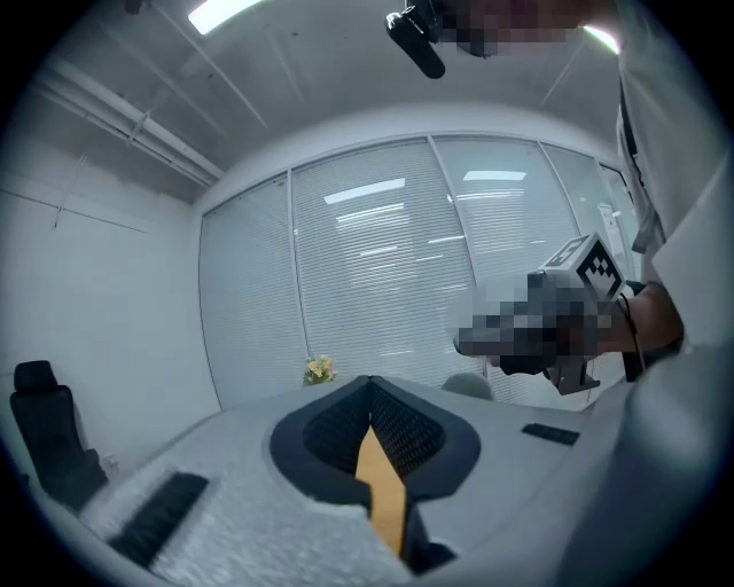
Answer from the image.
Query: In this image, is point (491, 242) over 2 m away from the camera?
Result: No
